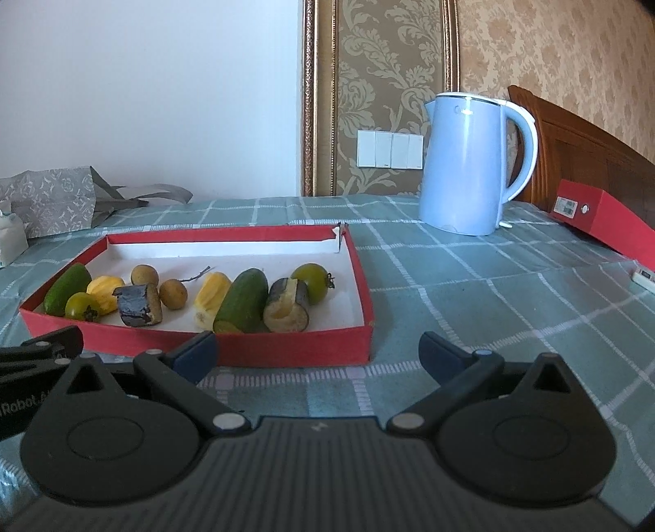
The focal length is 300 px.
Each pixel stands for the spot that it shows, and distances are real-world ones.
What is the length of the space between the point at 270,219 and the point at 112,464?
18.61 inches

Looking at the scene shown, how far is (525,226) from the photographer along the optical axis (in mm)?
514

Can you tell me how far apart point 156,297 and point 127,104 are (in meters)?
0.69

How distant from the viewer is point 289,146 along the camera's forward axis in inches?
29.33

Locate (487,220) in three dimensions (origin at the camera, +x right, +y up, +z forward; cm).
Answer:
(28.2, 6.6, 45.0)

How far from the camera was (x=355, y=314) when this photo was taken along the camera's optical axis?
0.797 feet

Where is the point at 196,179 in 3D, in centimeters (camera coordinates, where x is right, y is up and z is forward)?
(-31.7, 21.0, 73.6)

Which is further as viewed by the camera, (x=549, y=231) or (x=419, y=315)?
(x=549, y=231)

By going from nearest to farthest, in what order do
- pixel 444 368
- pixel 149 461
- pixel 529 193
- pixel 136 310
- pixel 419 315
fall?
pixel 149 461, pixel 444 368, pixel 136 310, pixel 419 315, pixel 529 193

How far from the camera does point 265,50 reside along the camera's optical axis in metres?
0.63

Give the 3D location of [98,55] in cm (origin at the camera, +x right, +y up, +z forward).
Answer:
(-60.5, 56.3, 53.0)

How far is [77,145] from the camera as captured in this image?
0.62 meters

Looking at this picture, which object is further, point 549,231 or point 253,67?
point 253,67

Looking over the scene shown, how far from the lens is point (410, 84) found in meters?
0.64

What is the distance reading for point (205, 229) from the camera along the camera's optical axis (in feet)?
1.14

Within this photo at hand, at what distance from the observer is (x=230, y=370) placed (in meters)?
0.19

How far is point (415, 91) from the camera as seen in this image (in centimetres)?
64.7

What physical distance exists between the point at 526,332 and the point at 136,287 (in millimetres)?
342

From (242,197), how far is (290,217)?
330 mm

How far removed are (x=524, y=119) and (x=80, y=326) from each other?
0.61 meters

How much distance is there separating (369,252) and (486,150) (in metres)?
0.27

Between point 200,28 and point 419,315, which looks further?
point 200,28

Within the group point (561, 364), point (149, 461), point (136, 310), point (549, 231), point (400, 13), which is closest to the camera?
point (149, 461)
